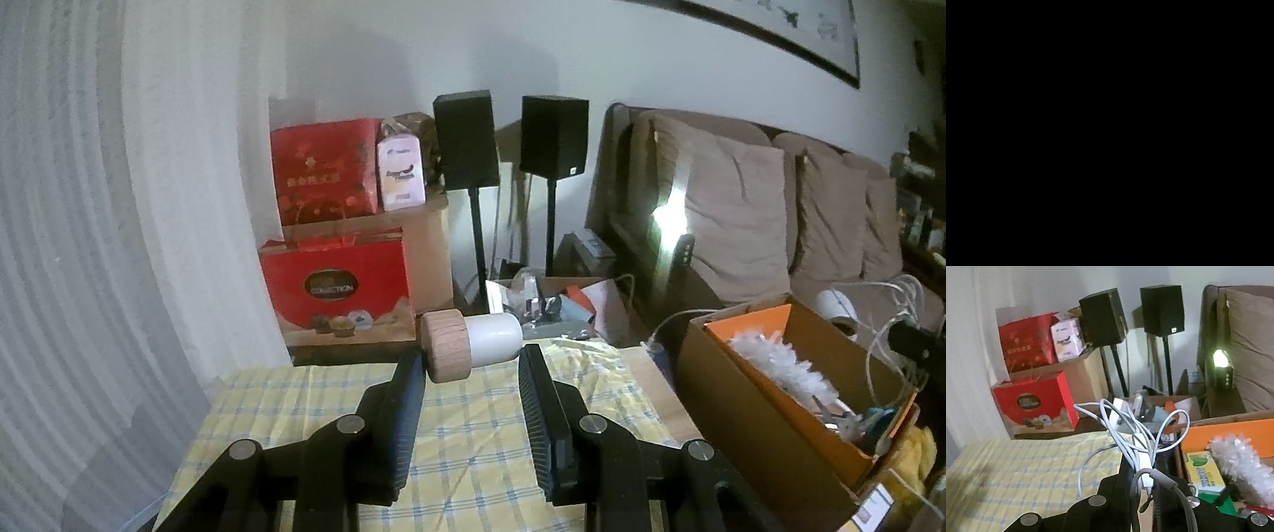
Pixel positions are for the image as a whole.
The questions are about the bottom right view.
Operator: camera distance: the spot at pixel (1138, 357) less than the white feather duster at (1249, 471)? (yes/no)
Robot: No.
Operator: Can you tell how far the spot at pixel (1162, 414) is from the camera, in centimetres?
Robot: 81.4 centimetres.
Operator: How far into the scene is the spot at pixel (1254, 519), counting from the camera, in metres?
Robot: 0.058 metres.
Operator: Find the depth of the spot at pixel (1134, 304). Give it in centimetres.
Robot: 110.3 centimetres.
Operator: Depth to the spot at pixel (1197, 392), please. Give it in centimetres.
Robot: 92.1 centimetres.
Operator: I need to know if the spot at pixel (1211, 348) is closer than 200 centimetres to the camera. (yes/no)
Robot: Yes.
